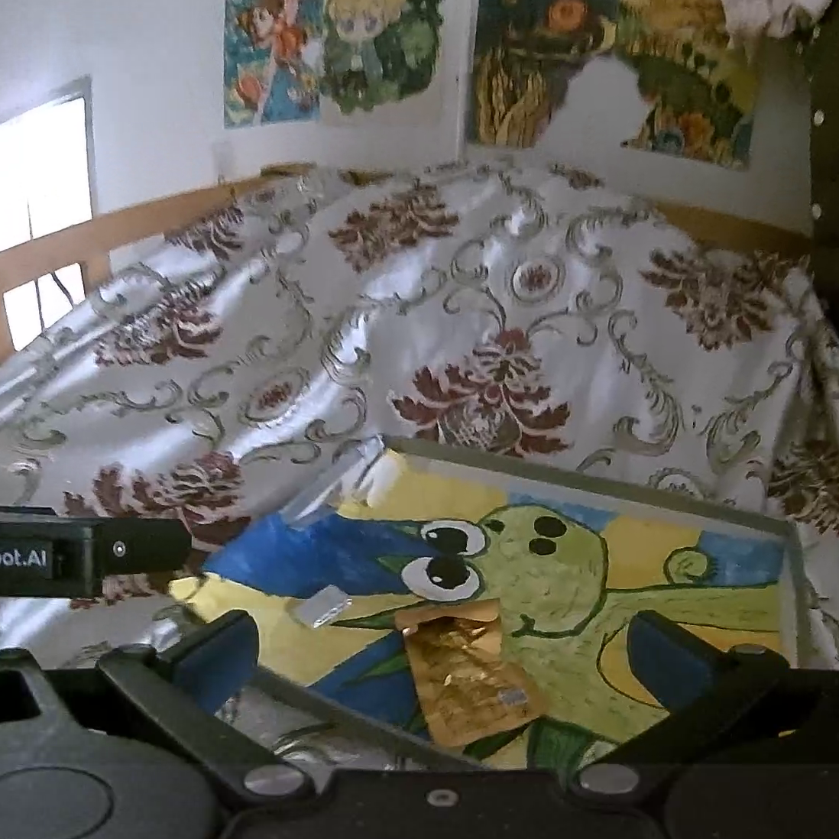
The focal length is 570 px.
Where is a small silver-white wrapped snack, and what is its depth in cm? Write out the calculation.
Location: (322, 607)
Edges: (299, 622), (346, 594)
Span in pixels = √((346 − 299)² + (622 − 594)²) = 55 px
Real span ≈ 3.6 cm
Distance from the camera = focal length × real span ÷ span in pixels = 570 × 3.6 ÷ 55 = 37.3 cm
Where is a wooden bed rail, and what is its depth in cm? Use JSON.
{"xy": [55, 257], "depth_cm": 57.1}
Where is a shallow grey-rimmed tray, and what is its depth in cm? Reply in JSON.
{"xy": [792, 563], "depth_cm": 34.5}
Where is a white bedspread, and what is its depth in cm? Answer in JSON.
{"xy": [437, 296], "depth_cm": 59.3}
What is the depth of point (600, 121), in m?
0.866
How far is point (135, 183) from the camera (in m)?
1.172
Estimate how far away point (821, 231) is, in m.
0.618
